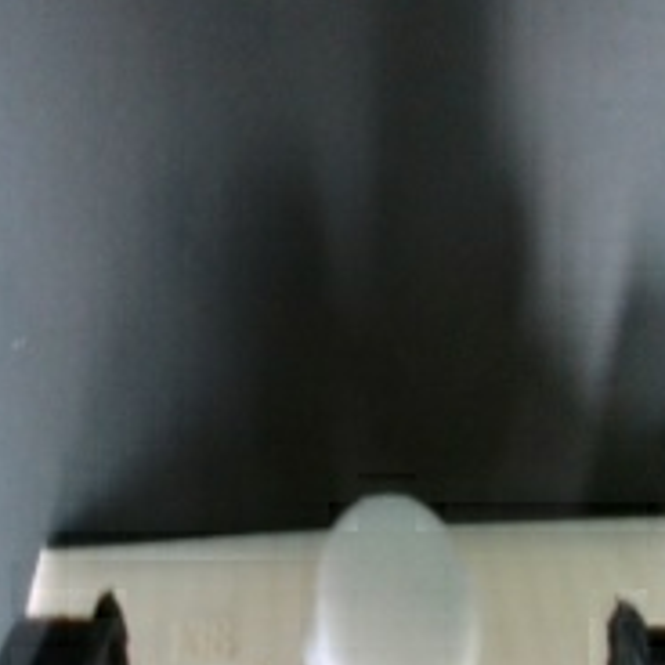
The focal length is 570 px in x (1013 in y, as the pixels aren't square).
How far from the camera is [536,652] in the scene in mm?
97

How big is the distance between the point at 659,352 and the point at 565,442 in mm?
18

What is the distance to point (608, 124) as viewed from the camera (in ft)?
0.274

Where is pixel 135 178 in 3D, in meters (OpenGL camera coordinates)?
(-0.028, 0.012, -0.082)

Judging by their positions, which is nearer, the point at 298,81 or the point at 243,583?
the point at 298,81

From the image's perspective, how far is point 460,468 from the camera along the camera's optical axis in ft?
0.346

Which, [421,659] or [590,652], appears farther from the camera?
[590,652]

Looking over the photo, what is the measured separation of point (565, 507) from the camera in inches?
4.33

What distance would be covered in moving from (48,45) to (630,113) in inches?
3.18

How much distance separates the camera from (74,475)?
0.330ft

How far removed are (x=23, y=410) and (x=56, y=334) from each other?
11mm

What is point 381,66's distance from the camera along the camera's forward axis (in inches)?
3.10

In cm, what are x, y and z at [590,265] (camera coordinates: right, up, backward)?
(4.1, 0.6, -9.2)

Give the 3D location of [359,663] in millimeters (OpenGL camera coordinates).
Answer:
(3, -22, -67)

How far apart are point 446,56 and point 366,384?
0.034 m

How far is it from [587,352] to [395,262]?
0.036 meters

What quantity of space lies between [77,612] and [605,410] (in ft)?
0.315

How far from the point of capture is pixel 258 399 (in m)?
0.097

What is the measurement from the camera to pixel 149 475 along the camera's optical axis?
10.2 cm

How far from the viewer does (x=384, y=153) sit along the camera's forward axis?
3.28 inches

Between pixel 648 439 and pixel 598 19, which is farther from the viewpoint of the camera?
pixel 648 439
